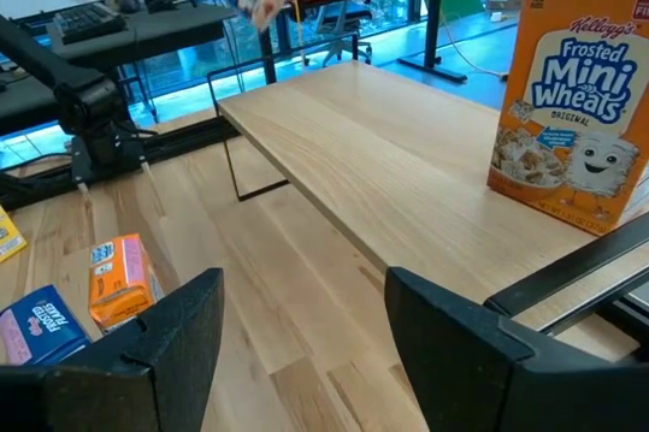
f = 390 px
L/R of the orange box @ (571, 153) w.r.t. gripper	right
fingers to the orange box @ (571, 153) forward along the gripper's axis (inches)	4.1
